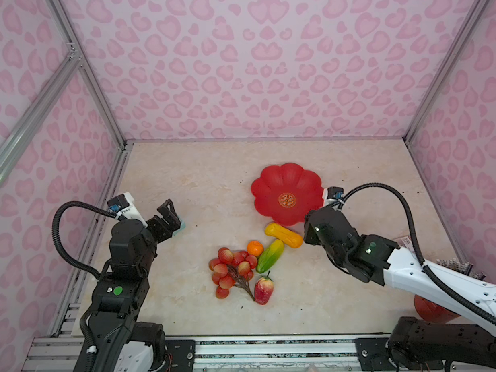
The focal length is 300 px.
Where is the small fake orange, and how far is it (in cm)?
(255, 248), 89.1 cm
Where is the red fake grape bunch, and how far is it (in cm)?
(233, 268), 85.6 cm
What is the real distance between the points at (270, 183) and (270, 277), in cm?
33.6
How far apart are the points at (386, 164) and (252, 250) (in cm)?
63.8
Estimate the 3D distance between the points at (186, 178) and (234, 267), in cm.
40.5
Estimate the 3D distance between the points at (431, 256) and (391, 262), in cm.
50.3
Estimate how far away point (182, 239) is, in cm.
95.8
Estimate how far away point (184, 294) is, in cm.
84.8
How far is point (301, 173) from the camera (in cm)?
107.4
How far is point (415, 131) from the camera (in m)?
1.214
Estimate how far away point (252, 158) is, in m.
1.180
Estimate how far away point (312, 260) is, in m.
0.911
